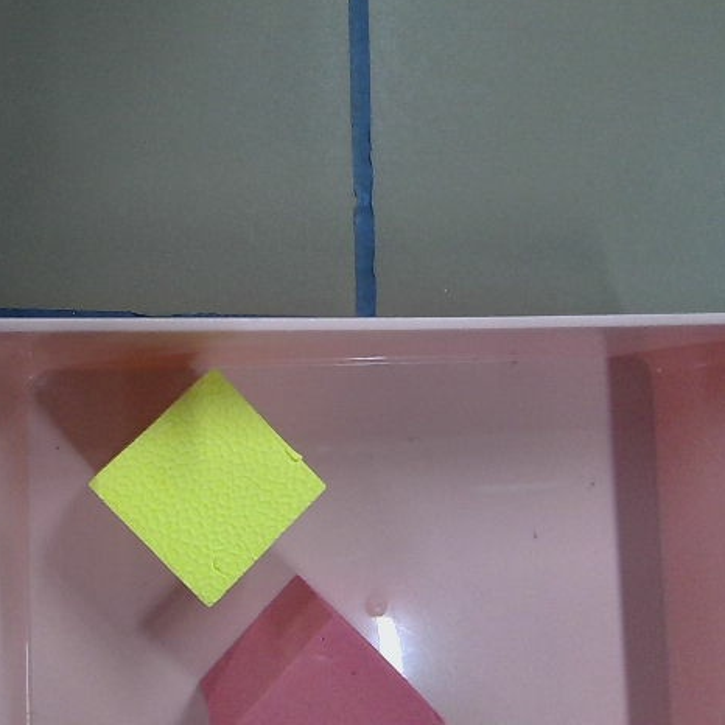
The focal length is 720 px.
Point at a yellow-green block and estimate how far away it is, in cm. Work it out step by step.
Position in the image: (207, 484)
Opposite edges: (149, 545), (270, 426)
Size in the image = √((270 − 149)² + (545 − 426)²) = 170 px
Physical size ≈ 6.0 cm
Depth = focal length × physical size ÷ size in the image = 720 × 6.0 ÷ 170 = 25.4 cm
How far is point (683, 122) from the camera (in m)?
0.38
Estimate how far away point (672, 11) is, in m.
0.39
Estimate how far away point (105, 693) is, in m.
0.31
